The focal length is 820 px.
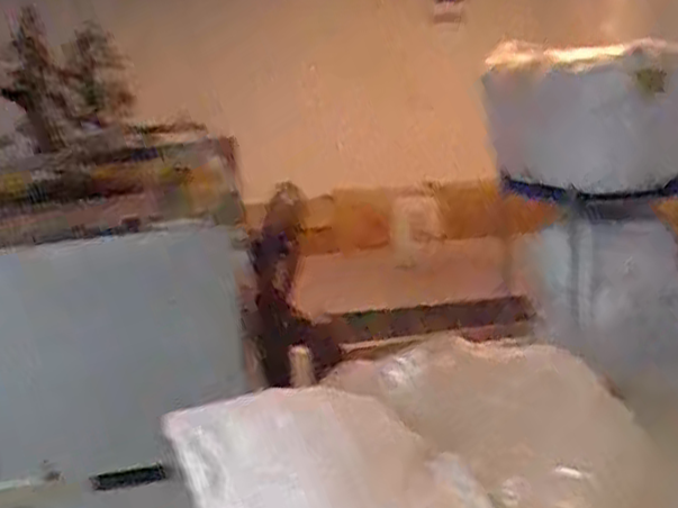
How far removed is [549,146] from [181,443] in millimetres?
1117

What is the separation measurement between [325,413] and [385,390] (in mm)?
187

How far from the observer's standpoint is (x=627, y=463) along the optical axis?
2.898ft

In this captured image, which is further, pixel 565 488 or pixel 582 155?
pixel 582 155

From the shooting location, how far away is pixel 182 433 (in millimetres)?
892

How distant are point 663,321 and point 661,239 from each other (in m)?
0.187

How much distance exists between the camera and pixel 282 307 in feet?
8.023

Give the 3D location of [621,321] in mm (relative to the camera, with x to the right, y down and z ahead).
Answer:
(596, 144, 1720)

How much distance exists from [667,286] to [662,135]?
12.79 inches

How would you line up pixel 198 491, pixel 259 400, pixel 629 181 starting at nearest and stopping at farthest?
pixel 198 491
pixel 259 400
pixel 629 181

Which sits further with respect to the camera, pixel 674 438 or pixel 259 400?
pixel 674 438

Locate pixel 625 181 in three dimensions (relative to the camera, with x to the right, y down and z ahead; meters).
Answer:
(0.567, -0.143, 1.611)

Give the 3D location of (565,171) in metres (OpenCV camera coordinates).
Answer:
(0.487, -0.178, 1.759)

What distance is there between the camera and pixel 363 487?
2.826ft

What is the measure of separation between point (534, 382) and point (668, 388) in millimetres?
941

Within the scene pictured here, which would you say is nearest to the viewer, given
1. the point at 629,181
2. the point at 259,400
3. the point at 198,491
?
the point at 198,491

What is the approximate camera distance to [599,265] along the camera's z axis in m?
1.662

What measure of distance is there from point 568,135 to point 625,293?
35.2cm

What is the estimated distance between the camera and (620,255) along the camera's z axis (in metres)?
1.659

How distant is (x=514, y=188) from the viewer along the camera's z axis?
1915 millimetres

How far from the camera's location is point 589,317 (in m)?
1.696

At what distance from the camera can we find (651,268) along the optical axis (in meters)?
1.689
